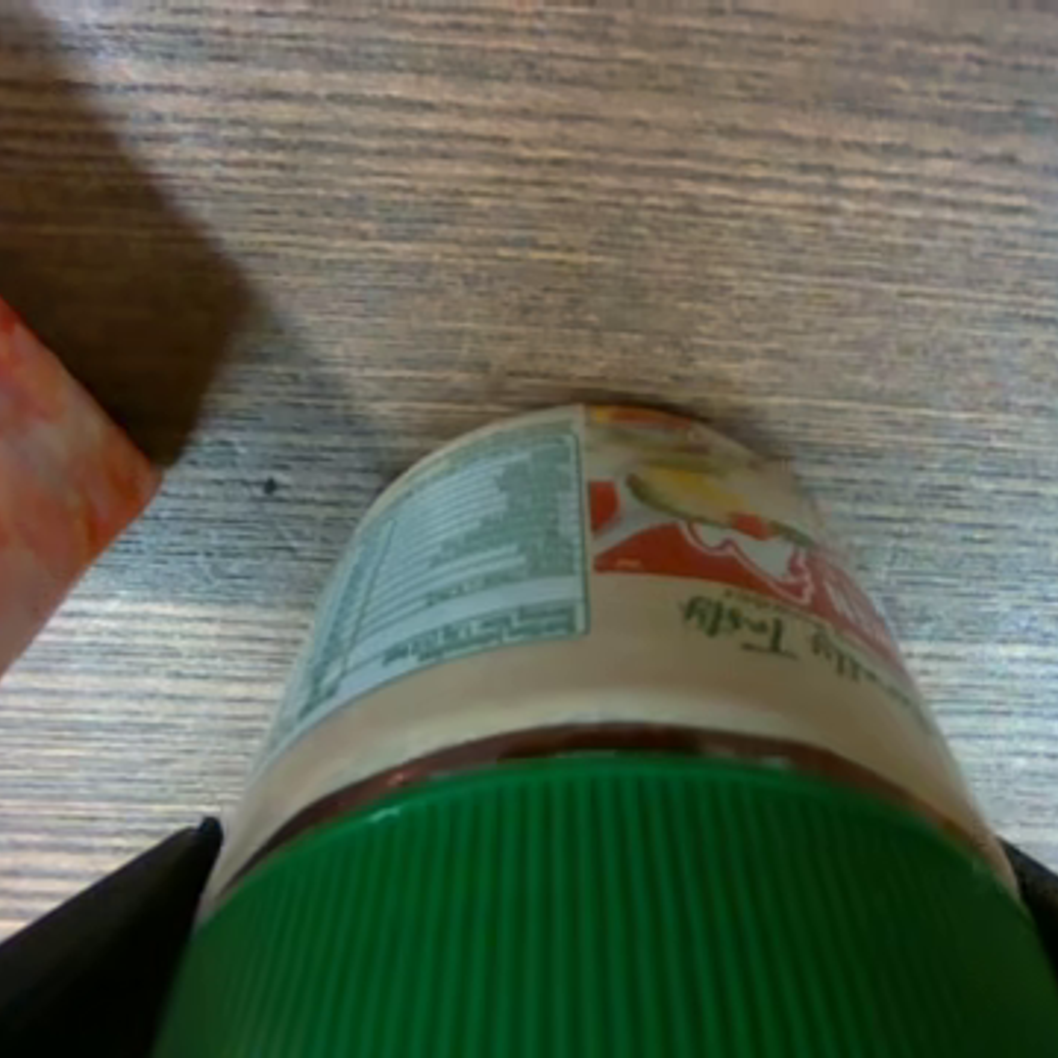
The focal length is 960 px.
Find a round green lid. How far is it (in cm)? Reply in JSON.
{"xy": [633, 906], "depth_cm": 5.7}
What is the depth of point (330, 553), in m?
0.122
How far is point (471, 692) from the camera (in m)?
0.071
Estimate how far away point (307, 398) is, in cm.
11.2
